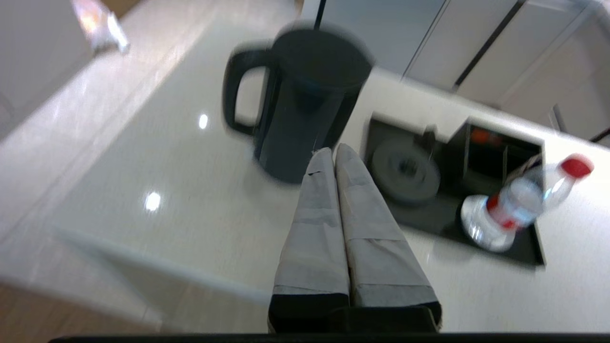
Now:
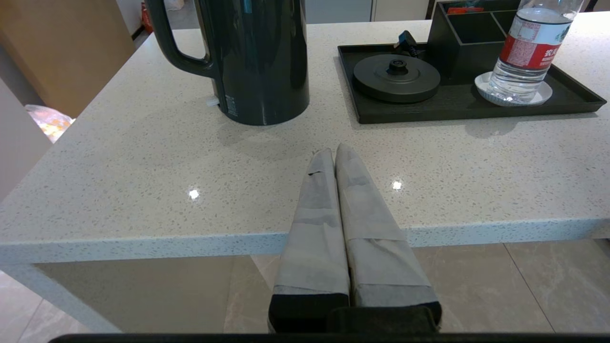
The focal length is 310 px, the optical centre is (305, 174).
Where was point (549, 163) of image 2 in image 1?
[475, 302]
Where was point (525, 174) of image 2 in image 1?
[453, 306]
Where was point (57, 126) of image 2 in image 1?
[93, 16]
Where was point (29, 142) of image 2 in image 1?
[67, 31]
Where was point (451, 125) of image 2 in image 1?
[424, 238]
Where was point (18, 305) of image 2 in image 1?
[31, 185]
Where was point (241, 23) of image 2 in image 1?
[292, 124]
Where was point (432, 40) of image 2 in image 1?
[451, 143]
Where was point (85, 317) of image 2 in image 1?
[104, 268]
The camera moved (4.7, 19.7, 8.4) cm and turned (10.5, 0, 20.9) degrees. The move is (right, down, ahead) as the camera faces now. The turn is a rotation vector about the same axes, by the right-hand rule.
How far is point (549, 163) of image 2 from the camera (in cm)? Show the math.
In image 1: (475, 302)
Lens distortion: small
With the camera's turn undone = (475, 302) rotated by (-10.5, 0, -20.9) degrees = (536, 295)
Disparity in y = 295 − 163 = 132 px
Pixels from centre = 295 − 174 = 121 px
Depth = (focal length × move down − pixels from centre × move ahead) ÷ disparity = (310 × 19.7 − 121 × 8.4) ÷ 132 = (6107 − 1016.4) ÷ 132 = 5090.6 ÷ 132 = 38.6 cm
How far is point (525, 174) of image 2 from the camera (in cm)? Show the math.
In image 1: (453, 306)
Lens distortion: small
With the camera's turn undone = (453, 306) rotated by (-10.5, 0, -20.9) degrees = (517, 308)
Disparity in y = 308 − 174 = 134 px
Pixels from centre = 308 − 174 = 134 px
Depth = (focal length × move down − pixels from centre × move ahead) ÷ disparity = (310 × 19.7 − 134 × 8.4) ÷ 134 = (6107 − 1125.6) ÷ 134 = 4981.4 ÷ 134 = 37.2 cm
